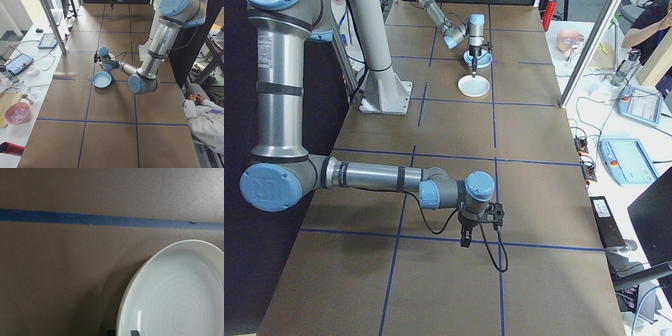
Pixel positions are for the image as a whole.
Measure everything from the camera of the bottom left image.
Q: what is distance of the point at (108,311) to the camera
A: It's roughly 16.3 centimeters from the lens.
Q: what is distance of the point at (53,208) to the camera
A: It's roughly 14.5 centimeters from the lens.
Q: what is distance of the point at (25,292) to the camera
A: It's roughly 13.5 centimeters from the lens.
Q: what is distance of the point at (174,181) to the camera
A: It's roughly 20.0 centimeters from the lens.
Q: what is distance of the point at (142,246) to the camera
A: It's roughly 17.9 centimeters from the lens.
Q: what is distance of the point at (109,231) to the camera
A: It's roughly 16.5 centimeters from the lens.
